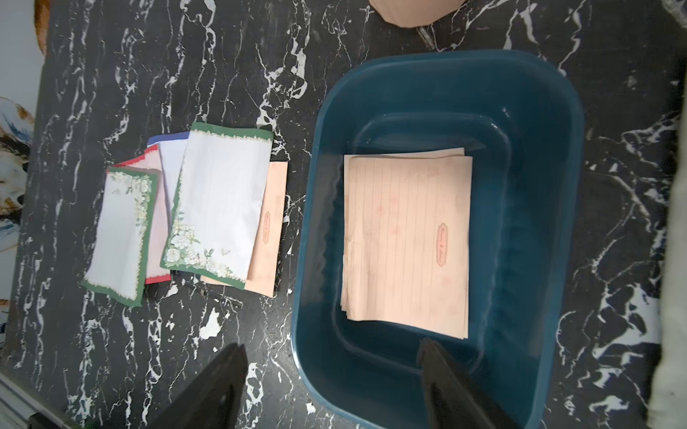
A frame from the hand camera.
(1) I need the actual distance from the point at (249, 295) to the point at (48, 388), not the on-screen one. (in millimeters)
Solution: They're about 447 mm apart.
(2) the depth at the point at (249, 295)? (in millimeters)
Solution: Roughly 279 mm.
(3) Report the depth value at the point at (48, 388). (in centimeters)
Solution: Approximately 40.6 cm.
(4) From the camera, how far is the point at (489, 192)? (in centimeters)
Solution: Close to 19.9 cm.
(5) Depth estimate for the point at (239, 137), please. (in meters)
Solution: That's 0.282 m.
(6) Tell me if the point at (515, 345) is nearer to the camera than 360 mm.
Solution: Yes.
